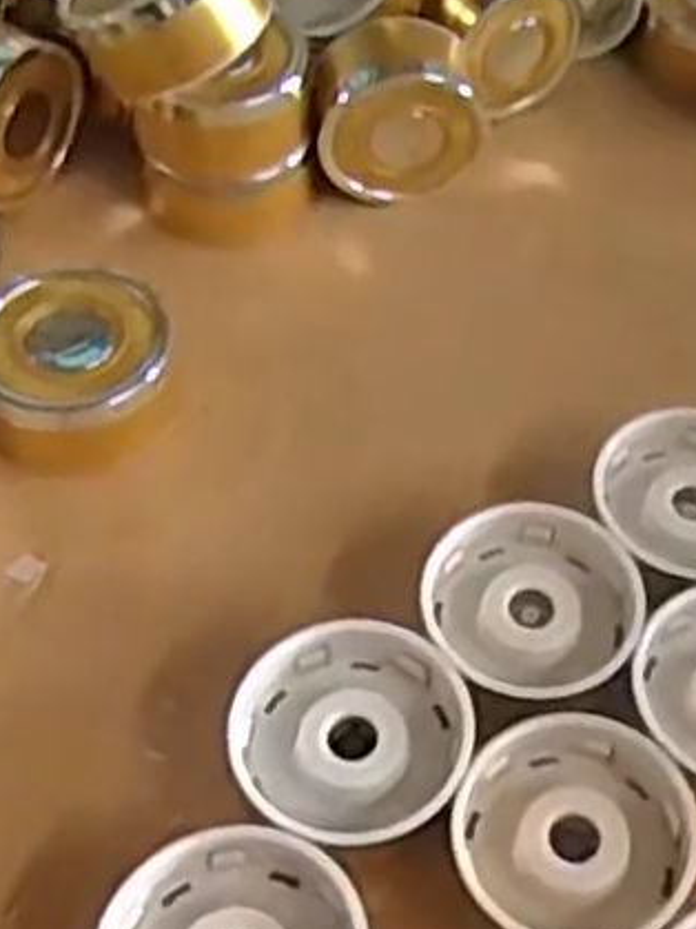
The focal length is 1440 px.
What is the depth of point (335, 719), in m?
0.399
